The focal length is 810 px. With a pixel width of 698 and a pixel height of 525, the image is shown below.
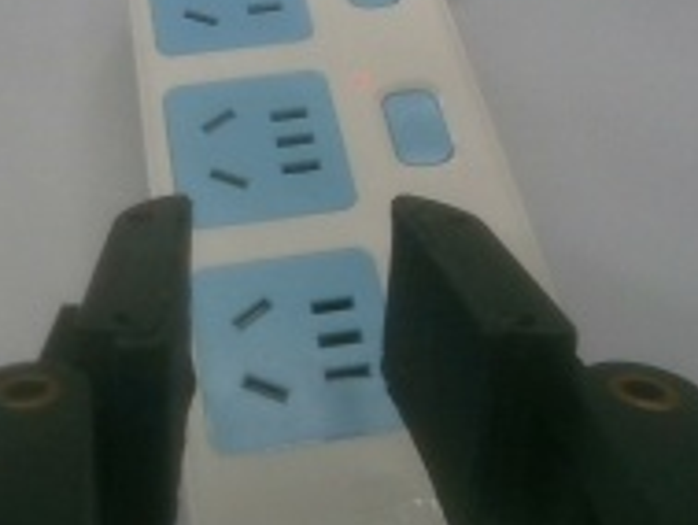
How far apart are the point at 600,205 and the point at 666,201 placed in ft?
0.052

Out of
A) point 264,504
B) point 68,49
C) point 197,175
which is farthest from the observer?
point 68,49

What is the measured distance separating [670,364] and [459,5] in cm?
10.5

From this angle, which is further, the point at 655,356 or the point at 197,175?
the point at 655,356

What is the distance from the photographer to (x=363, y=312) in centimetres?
14.6

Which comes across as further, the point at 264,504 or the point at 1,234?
the point at 1,234

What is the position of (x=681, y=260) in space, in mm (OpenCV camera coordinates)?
(73, -1, 194)

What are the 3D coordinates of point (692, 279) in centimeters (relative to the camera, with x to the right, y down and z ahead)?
(7.5, 0.3, 19.3)

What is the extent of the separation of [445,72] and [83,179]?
0.086 meters

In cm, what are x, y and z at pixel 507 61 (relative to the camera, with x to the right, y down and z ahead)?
(4.0, -5.2, 21.4)

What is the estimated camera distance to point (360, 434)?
0.448 feet

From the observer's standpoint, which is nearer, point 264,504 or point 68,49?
point 264,504

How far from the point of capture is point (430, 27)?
0.178m

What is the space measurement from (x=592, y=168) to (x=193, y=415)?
11.8 cm

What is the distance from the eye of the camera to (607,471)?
67 mm

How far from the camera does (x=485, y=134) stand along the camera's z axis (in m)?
0.166

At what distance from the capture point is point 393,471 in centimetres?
13.5

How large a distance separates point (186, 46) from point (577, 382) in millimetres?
121

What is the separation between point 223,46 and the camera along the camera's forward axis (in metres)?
0.168

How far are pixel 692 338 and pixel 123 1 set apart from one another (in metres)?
0.161

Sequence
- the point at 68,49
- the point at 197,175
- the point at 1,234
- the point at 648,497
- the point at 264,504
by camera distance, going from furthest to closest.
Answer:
1. the point at 68,49
2. the point at 1,234
3. the point at 197,175
4. the point at 264,504
5. the point at 648,497

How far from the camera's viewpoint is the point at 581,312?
186mm

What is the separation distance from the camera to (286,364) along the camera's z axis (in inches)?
5.52
